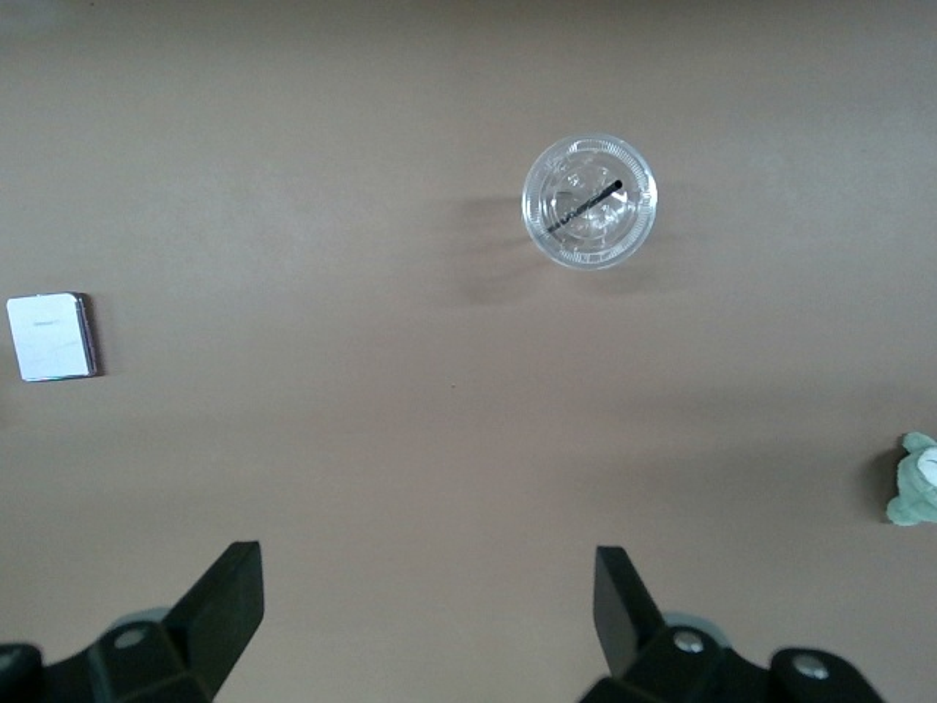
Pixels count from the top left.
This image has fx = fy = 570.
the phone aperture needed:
0.08 m.
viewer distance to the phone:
0.57 m.
